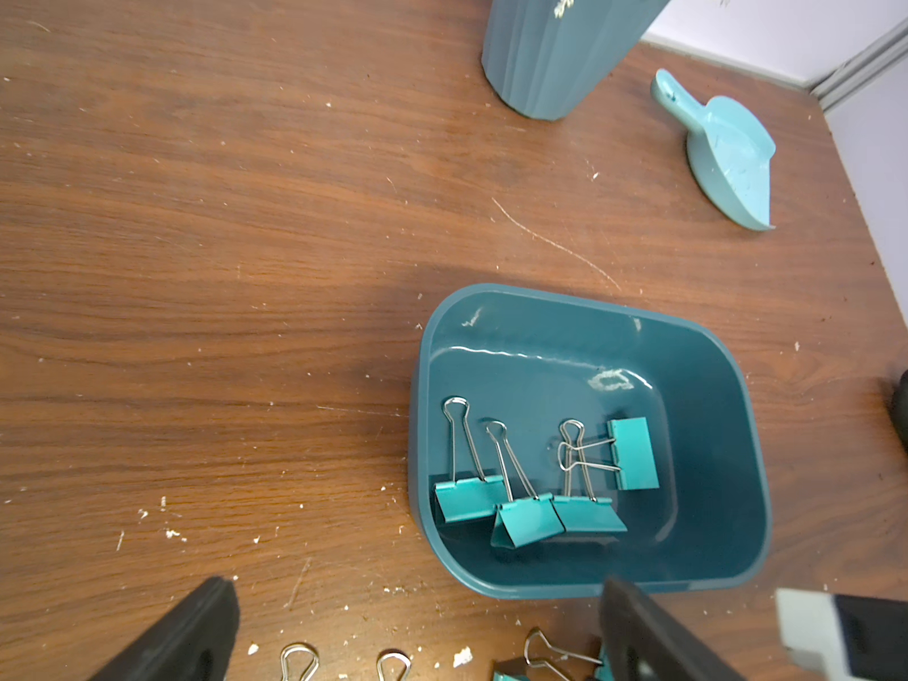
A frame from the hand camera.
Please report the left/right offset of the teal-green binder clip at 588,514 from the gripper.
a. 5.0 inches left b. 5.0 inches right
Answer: b
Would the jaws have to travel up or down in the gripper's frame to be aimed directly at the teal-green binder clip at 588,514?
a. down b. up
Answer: a
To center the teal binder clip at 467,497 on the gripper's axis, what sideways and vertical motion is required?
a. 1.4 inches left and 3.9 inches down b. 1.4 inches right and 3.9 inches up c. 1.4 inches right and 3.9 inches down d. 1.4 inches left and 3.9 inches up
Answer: c
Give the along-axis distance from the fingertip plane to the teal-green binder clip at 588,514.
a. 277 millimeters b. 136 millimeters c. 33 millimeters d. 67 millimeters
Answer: b
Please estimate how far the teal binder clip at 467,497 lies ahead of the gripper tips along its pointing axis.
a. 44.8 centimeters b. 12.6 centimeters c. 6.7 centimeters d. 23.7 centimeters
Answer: b
